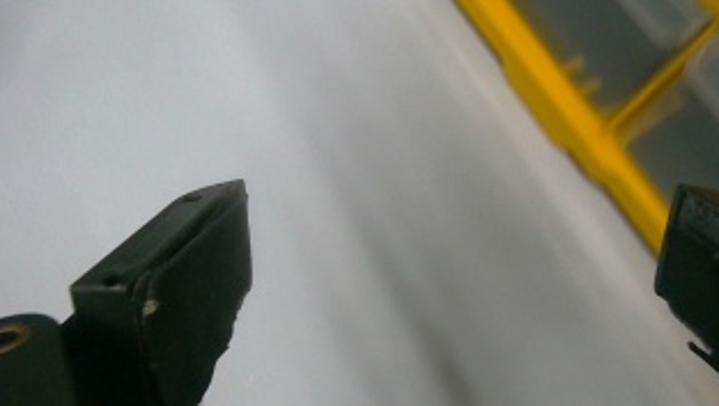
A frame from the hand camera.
Pixel (196,336) is at a depth of 7.9 cm.
Pixel (240,53) is at a depth of 26.9 cm.
Pixel (228,127) is at a depth of 25.4 cm.
Pixel (642,47) is at a depth of 19.4 cm.
Pixel (540,26) is at a depth of 24.9 cm.
